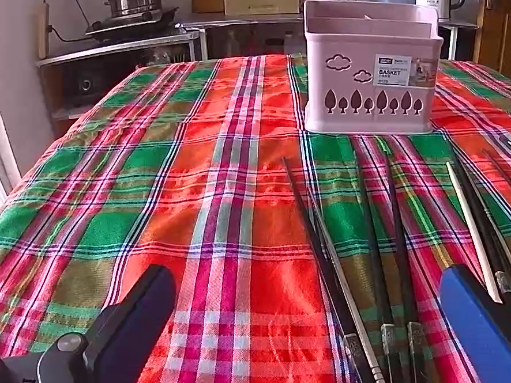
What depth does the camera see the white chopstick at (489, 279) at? 19.9 cm
